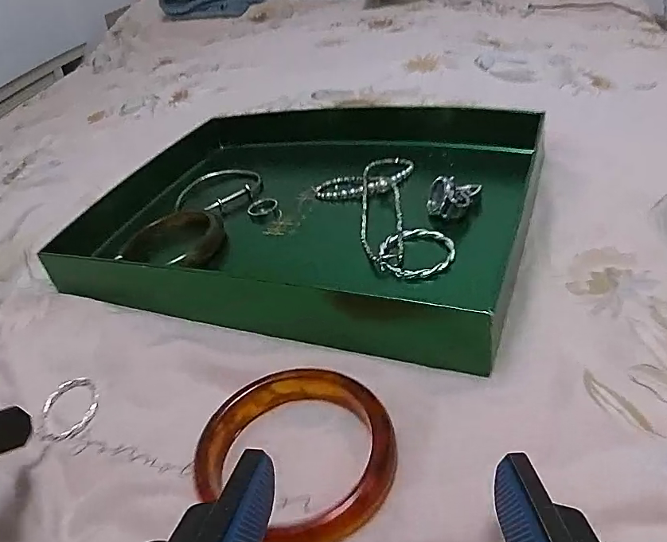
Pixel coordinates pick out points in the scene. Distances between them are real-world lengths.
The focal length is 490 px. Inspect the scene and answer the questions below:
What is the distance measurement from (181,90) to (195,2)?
85.8 cm

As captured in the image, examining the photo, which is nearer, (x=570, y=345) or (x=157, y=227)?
(x=570, y=345)

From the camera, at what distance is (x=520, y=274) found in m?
0.224

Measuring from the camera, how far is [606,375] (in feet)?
0.544

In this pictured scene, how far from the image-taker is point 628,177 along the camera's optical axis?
281 millimetres

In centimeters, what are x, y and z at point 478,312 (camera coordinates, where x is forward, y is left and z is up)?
(16.8, -5.1, -1.4)

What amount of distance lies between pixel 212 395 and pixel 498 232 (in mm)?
171

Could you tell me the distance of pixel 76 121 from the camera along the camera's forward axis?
0.804m

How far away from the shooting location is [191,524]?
0.260 feet

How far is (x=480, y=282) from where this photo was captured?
9.01 inches

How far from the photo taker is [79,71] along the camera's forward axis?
136.6 centimetres

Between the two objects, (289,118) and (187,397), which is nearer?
(187,397)

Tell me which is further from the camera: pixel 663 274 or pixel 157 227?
pixel 157 227

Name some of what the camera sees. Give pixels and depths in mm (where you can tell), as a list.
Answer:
- bed [649, 172]: 283 mm
- tangled silver chain [388, 224]
- green tray [291, 312]: 211 mm
- chunky ring [451, 198]

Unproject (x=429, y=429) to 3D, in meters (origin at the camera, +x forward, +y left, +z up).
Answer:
(0.170, -0.035, -0.057)

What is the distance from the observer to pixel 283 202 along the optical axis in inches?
13.22

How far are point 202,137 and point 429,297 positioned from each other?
302 mm

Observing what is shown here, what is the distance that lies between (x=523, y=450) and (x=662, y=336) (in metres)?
0.085
